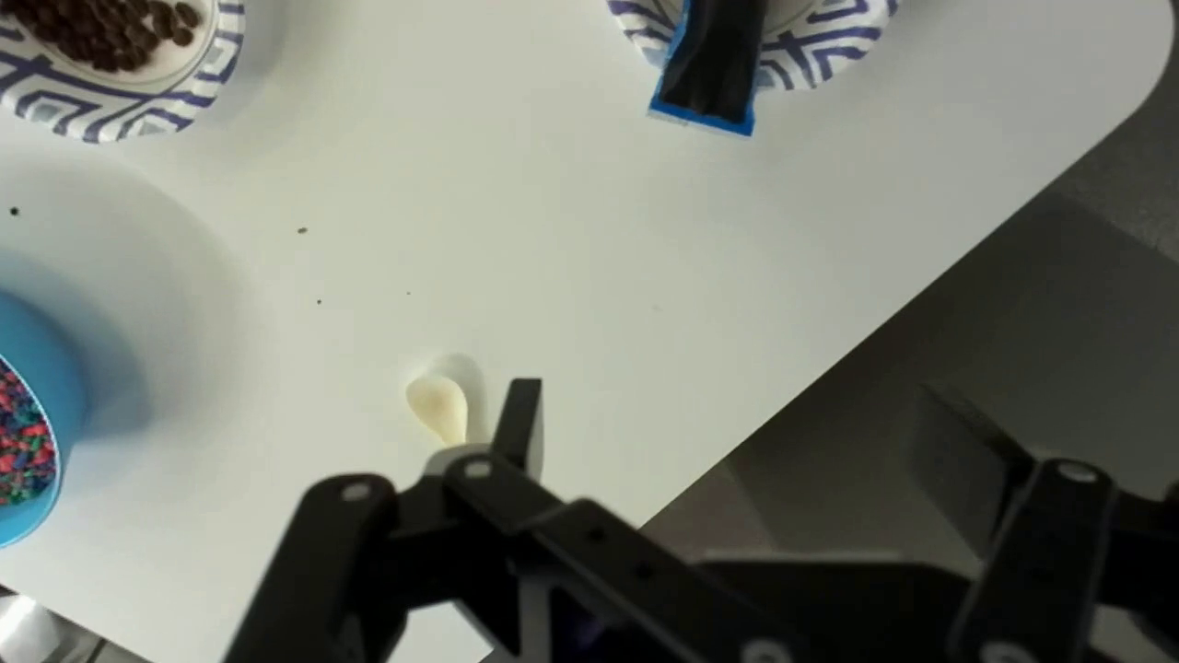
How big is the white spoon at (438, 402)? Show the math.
Physical size ~ 4.6 cm
Endpoints: (416, 378), (466, 431)
Size in the image = sqrt((466 - 416)**2 + (431 - 378)**2) = 73 px
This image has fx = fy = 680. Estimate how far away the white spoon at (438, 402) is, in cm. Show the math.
Depth = focal length * physical size / size in the image = 680 * 4.6 / 73 = 42.8 cm
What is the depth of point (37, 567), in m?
0.48
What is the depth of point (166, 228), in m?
0.38
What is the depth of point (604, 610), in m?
0.08
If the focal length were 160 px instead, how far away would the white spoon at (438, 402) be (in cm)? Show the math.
Depth = focal length * physical size / size in the image = 160 * 4.6 / 73 = 10.1 cm
